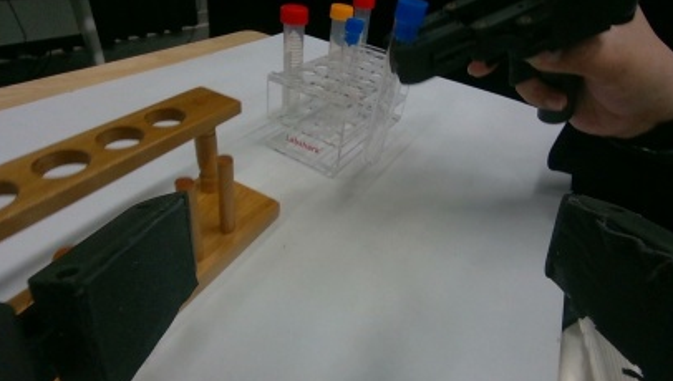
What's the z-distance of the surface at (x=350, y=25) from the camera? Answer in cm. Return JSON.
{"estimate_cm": 31.6}

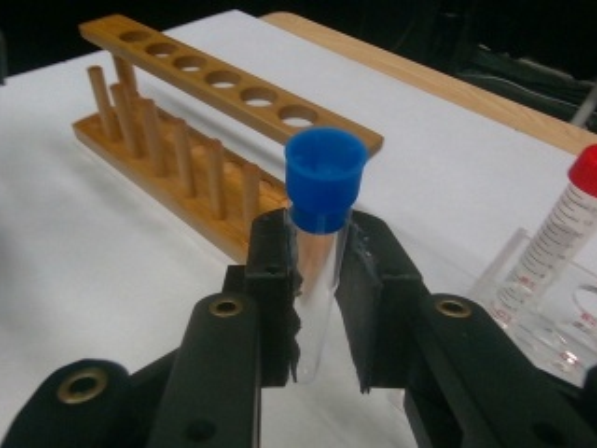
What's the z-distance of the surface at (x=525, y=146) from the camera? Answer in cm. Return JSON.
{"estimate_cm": 37.7}

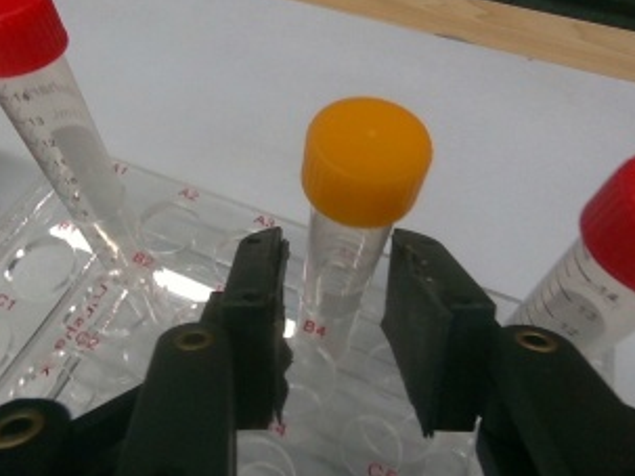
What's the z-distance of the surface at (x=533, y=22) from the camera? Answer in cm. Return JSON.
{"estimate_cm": 35.5}

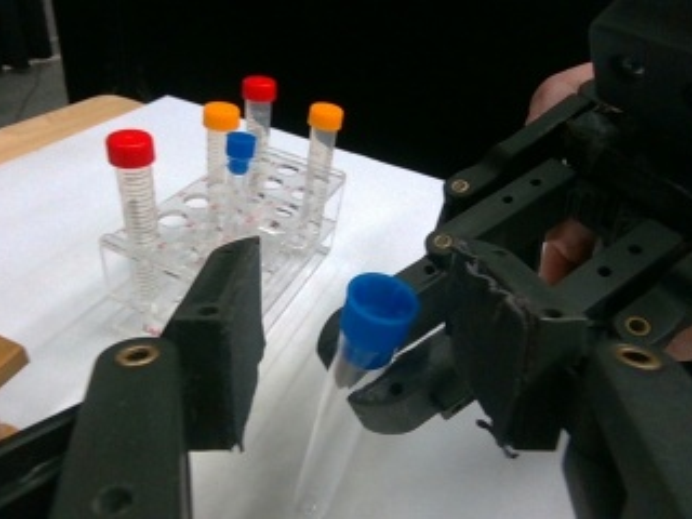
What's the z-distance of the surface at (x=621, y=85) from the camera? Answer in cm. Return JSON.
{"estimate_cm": 14.3}

